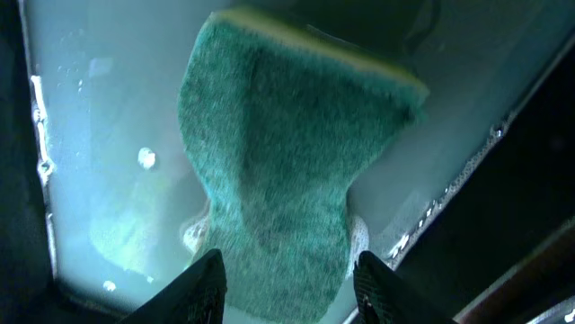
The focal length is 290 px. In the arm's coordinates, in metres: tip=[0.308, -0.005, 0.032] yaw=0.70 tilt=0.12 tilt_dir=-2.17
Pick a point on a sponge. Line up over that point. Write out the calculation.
Sponge: at (287, 154)
Going straight down, the gripper lands at: (291, 235)
Gap right in the image ≈ -0.001 m
Gap up in the image ≈ 0.034 m
Image right, in the arm's axes = (cos(yaw), sin(yaw)) = (cos(0.70), sin(0.70)) = (0.765, 0.644)
Image up, in the arm's axes = (-sin(yaw), cos(yaw)) = (-0.644, 0.765)
Move = gap right * image right + gap up * image up = -0.001 * (0.765, 0.644) + 0.034 * (-0.644, 0.765) = (-0.023, 0.025) m
Goal = tip + move = (0.308, -0.005) + (-0.023, 0.025) = (0.285, 0.020) m
Length of the move = sqrt((-0.023)^2 + 0.025^2) = 0.034 m
Lined up before the move (within 0.02 m)? 0.034 >= 0.02, so no
